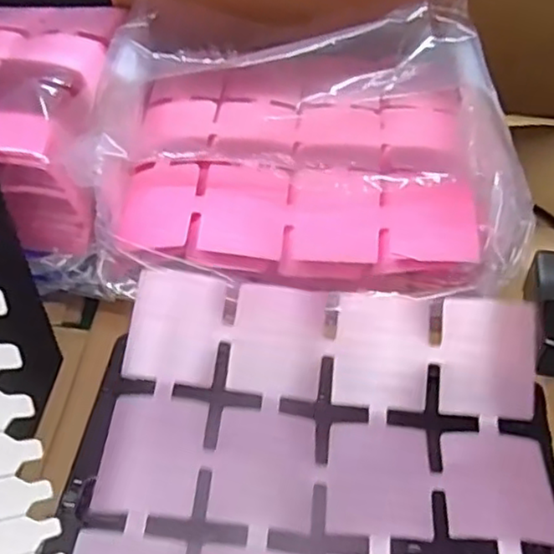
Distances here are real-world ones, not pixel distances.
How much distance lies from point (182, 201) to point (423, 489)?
0.32 meters

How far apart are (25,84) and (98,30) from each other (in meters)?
0.12

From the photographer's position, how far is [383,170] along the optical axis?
0.61 meters

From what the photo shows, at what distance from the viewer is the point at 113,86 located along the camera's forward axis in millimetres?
621

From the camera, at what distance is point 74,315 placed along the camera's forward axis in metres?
0.70

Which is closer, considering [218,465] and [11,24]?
[218,465]

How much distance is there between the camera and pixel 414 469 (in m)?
0.47

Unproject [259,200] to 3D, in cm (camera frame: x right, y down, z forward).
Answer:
(-1.6, -6.7, 60.0)

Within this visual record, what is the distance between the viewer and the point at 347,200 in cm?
59.2

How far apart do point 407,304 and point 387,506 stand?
0.16m

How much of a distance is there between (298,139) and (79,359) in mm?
303

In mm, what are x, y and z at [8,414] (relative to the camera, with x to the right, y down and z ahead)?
(-83, 43, 201)

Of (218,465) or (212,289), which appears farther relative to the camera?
(212,289)

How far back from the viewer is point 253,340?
0.52 meters

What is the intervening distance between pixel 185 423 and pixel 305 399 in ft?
0.31

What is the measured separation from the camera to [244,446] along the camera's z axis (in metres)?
0.48

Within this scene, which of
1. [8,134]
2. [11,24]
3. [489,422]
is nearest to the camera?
[489,422]

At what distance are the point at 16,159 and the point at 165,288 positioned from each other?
0.16 meters

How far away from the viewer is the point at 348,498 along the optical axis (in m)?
0.45

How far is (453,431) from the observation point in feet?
1.62

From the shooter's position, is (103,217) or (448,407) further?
(103,217)

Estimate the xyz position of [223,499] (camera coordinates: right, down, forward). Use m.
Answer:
(-0.037, 0.154, 0.448)

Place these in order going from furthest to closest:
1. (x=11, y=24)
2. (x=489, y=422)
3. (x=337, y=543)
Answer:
(x=11, y=24) > (x=489, y=422) > (x=337, y=543)
